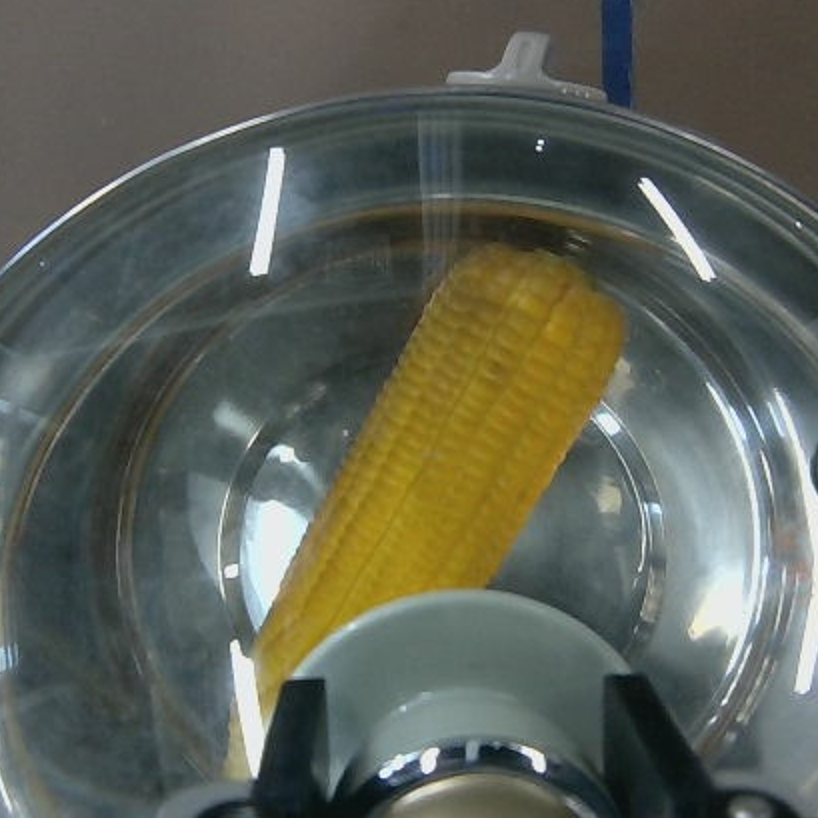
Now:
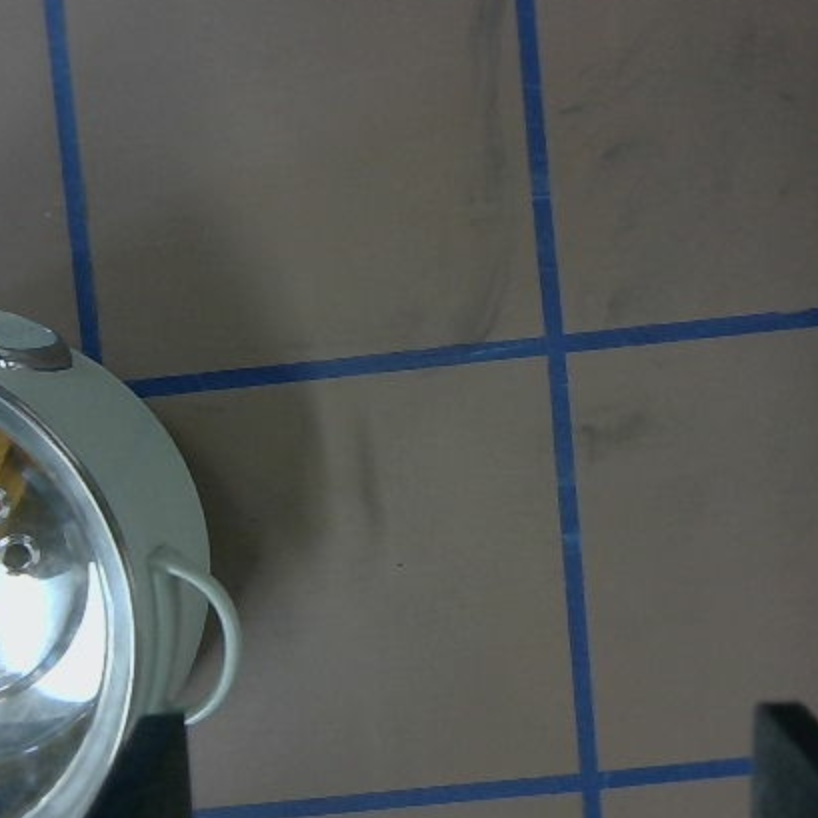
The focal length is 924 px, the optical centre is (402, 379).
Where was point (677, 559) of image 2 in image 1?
out of view
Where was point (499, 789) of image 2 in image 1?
out of view
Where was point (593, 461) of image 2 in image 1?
out of view
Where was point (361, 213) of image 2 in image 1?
out of view
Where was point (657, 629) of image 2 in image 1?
out of view
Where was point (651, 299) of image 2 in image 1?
out of view
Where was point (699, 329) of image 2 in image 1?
out of view
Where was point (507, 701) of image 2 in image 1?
out of view
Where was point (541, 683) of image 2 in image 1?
out of view
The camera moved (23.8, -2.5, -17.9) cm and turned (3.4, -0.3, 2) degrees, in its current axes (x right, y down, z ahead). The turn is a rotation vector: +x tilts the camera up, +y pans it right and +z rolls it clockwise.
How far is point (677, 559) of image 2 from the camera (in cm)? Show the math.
Same point in image 1: out of view, so can't triangulate
Depth ≈ 49.2 cm
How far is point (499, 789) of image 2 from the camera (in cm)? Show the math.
Same point in image 1: out of view, so can't triangulate
Depth ≈ 50.3 cm
